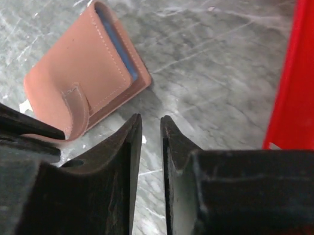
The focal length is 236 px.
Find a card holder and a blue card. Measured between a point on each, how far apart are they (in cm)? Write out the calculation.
Card holder: pixel (80, 77), depth: about 17.9 cm
Blue card: pixel (118, 49), depth: about 16.8 cm
Gap in the image plane: about 3.6 cm
Depth gap = 17.9 - 16.8 = 1.1 cm
Distance = sqrt(gap in the image plane^2 + depth gap^2) = sqrt(3.6^2 + 1.1^2) = 3.8 cm
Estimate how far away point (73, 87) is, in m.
0.182
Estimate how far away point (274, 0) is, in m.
0.134
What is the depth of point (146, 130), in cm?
18.7
